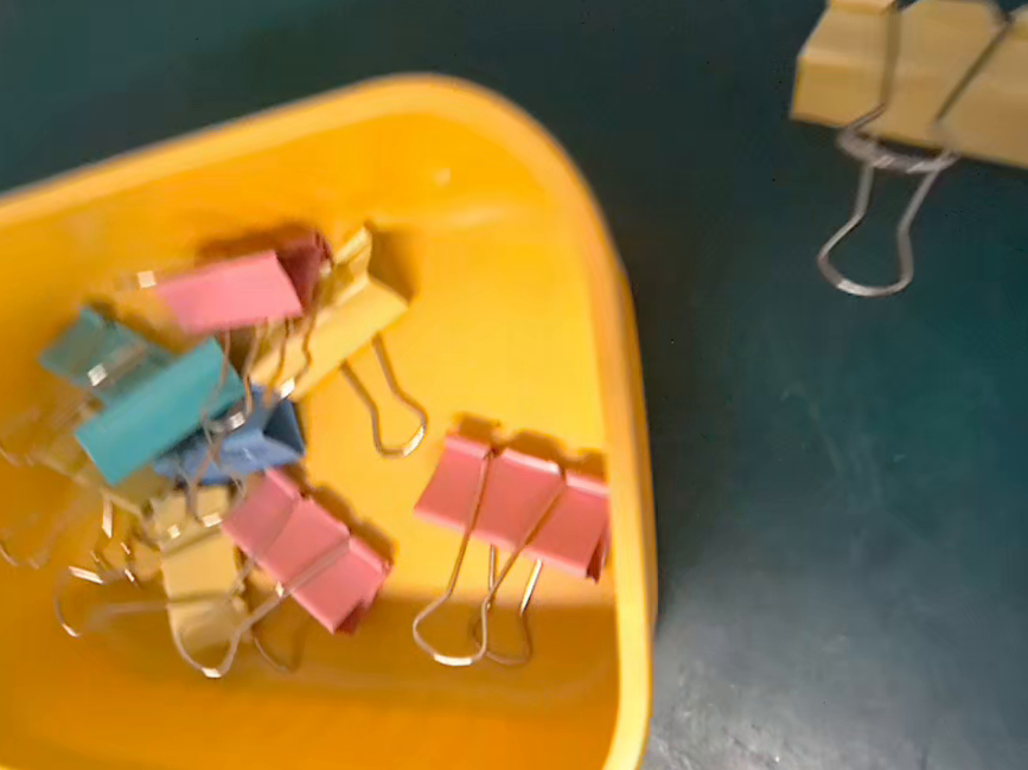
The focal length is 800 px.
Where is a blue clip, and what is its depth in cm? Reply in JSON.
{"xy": [262, 446], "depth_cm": 26.1}
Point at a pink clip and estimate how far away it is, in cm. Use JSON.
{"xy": [570, 539], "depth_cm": 21.8}
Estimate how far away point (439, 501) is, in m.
0.233
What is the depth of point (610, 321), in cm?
15.3
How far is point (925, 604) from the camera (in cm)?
18.8
